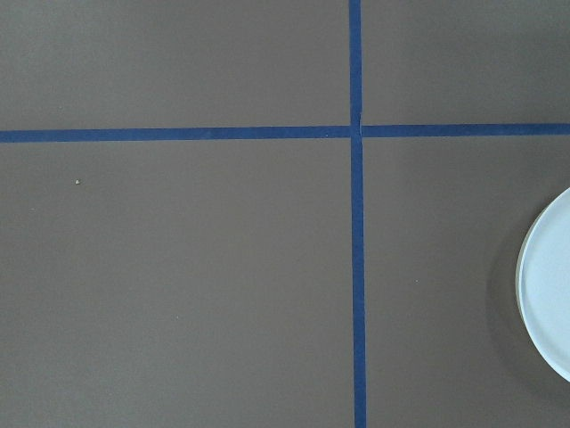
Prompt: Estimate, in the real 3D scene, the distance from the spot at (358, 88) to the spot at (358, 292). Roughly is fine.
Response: 17 centimeters

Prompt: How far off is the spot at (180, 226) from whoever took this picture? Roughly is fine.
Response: 35 centimeters

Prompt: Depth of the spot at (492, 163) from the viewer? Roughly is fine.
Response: 35 centimeters

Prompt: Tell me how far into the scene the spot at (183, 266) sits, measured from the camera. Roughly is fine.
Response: 35 centimeters

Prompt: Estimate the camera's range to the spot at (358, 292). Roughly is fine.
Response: 35 centimeters

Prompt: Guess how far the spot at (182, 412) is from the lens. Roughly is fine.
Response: 35 centimeters

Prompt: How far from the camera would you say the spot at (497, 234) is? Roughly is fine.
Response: 35 centimeters

